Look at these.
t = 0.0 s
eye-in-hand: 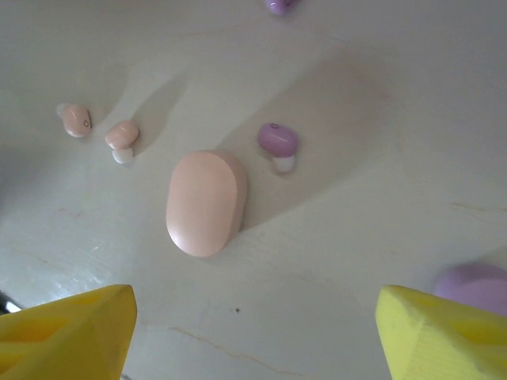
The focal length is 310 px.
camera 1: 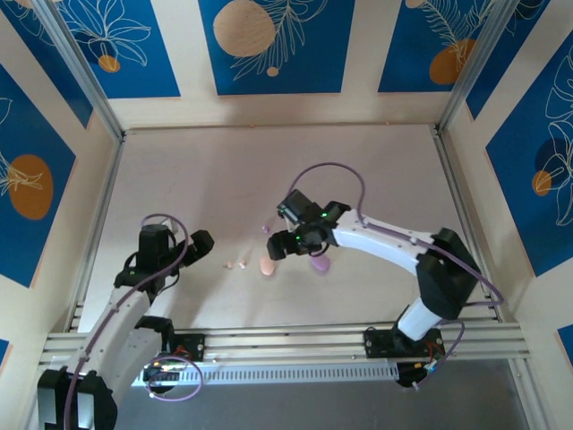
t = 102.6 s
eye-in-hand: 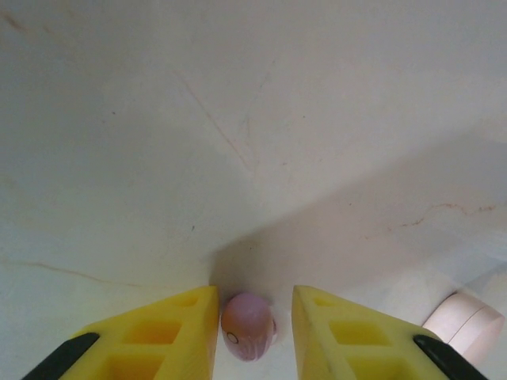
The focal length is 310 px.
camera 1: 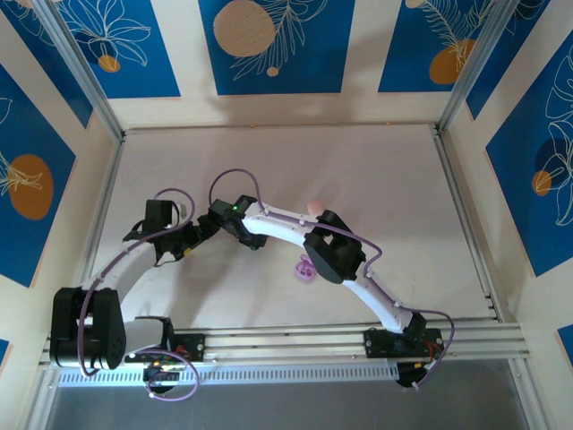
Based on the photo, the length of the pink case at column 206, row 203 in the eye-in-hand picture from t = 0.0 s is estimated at 6.0 centimetres.
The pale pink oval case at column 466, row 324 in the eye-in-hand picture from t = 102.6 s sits 17.3 centimetres from the camera.
